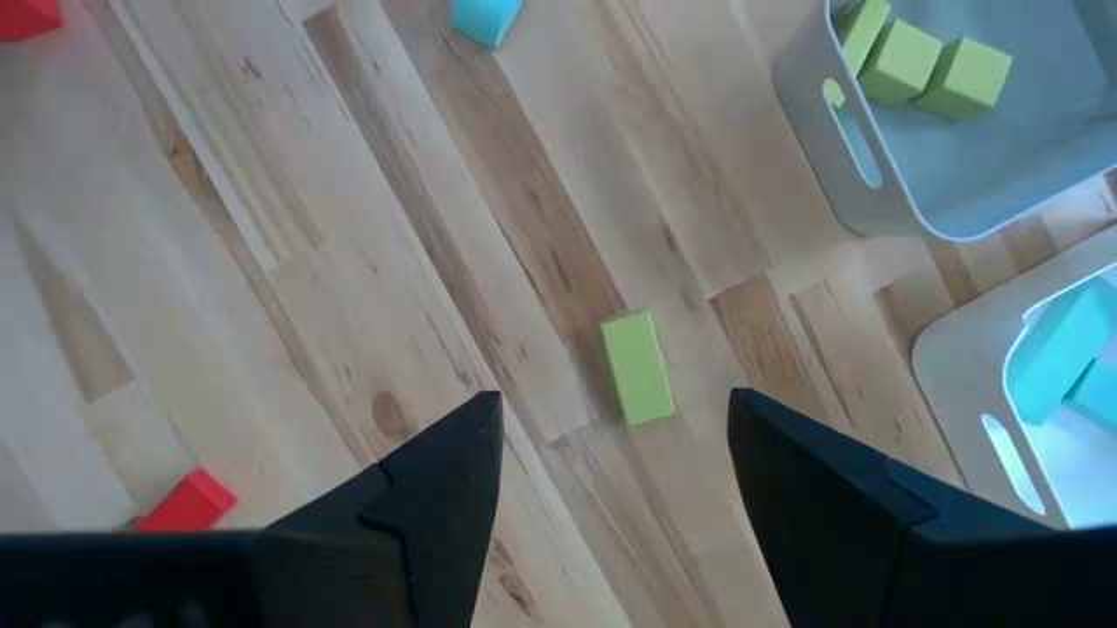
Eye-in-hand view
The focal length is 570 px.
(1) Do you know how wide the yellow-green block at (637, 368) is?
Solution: 3.1 centimetres.
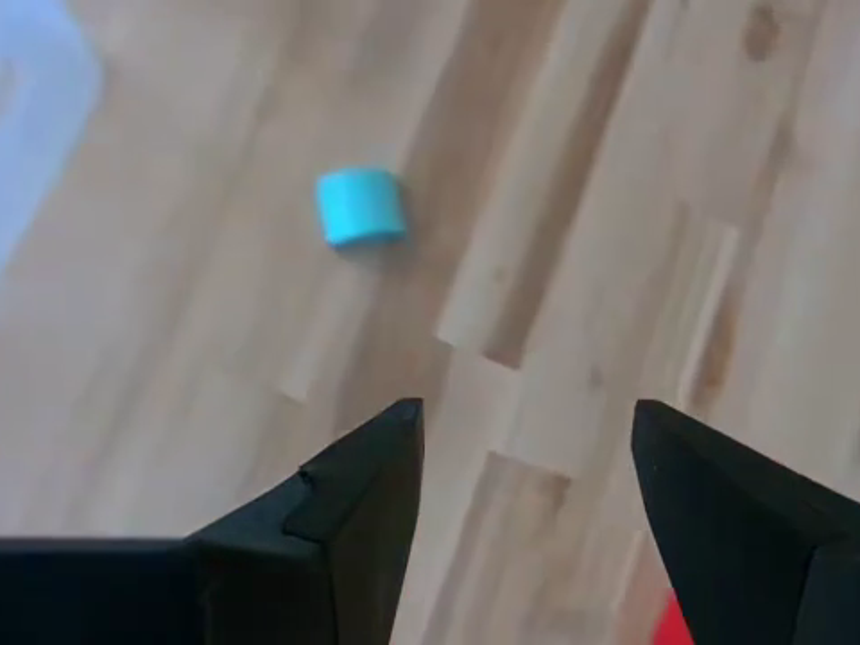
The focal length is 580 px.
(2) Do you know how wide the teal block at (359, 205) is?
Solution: 3.9 centimetres.
